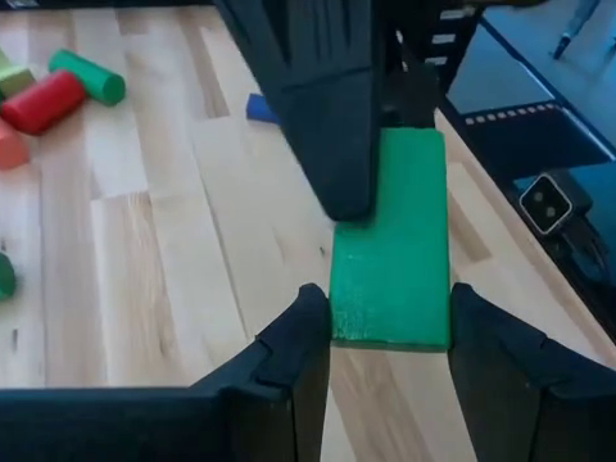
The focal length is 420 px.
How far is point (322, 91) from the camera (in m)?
0.102
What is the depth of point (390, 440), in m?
0.265
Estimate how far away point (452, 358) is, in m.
0.097
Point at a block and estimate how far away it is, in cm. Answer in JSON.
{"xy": [389, 238], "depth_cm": 10.5}
